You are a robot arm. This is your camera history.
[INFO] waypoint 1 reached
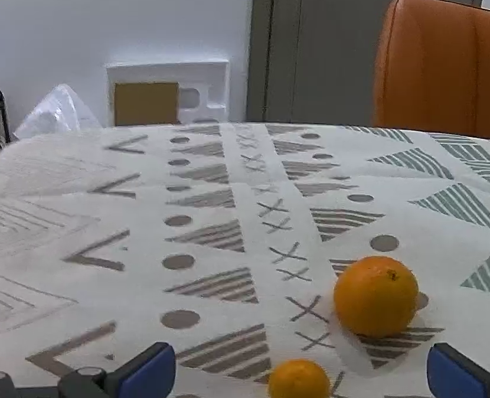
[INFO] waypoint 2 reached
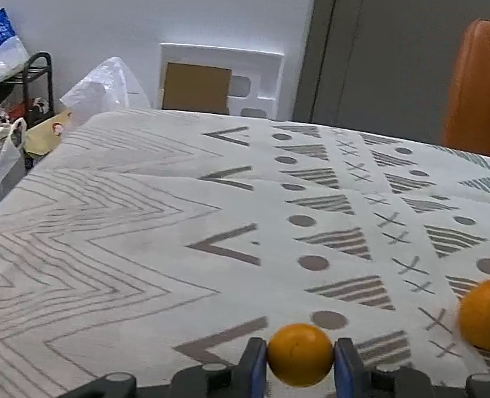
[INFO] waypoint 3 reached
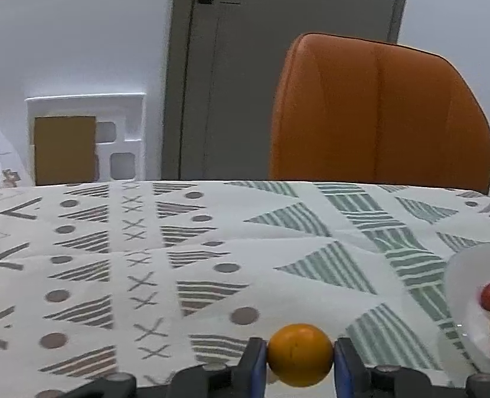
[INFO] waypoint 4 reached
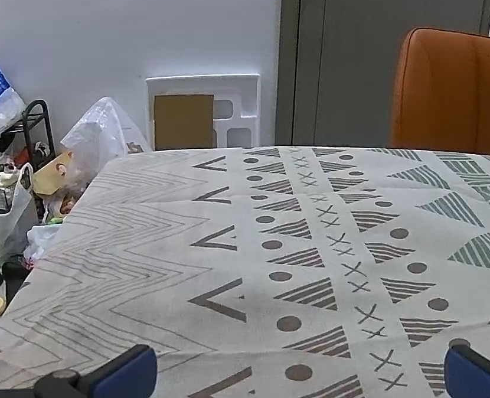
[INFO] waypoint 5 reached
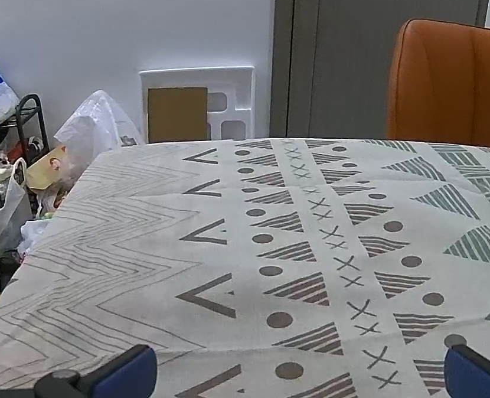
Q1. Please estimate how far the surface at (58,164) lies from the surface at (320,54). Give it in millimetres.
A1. ~1125mm

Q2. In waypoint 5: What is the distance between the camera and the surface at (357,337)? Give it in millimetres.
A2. ~289mm

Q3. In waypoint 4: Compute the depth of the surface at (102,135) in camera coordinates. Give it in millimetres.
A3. ~1579mm

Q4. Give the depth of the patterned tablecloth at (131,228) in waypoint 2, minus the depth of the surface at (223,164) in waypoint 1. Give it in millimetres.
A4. -97mm

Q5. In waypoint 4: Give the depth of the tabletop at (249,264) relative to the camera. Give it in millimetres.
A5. ~368mm

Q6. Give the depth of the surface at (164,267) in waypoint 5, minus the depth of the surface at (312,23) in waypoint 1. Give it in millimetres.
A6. -1139mm

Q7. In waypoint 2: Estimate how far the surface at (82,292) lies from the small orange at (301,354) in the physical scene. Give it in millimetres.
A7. ~133mm

